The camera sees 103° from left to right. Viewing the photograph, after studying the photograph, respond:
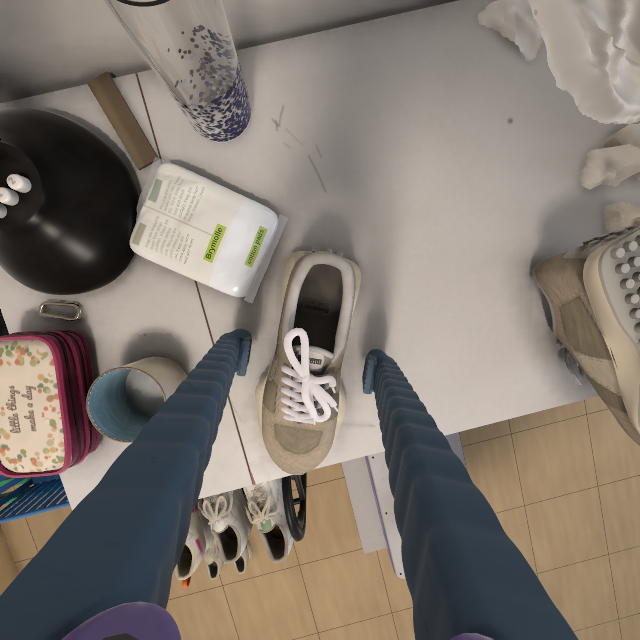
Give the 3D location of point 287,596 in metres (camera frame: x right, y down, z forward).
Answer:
(-0.155, 1.321, 1.217)

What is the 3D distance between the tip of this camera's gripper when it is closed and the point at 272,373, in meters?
0.046

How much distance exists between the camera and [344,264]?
230 mm

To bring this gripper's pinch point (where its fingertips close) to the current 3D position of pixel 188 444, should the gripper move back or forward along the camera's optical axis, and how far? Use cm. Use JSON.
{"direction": "back", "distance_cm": 21.3}

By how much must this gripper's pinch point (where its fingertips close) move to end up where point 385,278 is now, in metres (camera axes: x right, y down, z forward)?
(0.100, -0.101, 0.035)

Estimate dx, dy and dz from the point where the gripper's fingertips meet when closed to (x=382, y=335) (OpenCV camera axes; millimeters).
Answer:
(98, -26, 41)

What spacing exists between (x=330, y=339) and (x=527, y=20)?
1.494ft

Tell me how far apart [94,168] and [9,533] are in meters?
1.818

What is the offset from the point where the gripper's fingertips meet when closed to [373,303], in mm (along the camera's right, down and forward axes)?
(85, -68, 37)

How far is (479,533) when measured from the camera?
0.067m

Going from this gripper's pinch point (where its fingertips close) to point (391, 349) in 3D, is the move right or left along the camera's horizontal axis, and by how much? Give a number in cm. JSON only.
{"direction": "right", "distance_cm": 11.0}

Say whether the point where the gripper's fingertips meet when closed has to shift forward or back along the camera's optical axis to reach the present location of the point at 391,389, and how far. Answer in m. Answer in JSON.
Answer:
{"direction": "back", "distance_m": 0.118}

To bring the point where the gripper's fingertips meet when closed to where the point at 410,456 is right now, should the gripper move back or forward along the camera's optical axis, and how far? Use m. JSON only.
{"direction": "back", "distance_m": 0.197}

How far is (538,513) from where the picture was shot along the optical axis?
1.234 metres

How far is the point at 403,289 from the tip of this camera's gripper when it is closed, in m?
0.156

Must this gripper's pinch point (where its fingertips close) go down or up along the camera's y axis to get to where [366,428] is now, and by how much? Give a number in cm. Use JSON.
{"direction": "down", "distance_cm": 10.2}

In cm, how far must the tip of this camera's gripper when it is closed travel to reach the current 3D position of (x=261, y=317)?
8.6

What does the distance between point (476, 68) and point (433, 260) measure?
240mm

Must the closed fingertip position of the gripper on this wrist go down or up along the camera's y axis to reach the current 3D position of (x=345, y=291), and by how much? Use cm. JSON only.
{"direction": "up", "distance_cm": 7.4}

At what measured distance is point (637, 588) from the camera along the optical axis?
1289 mm
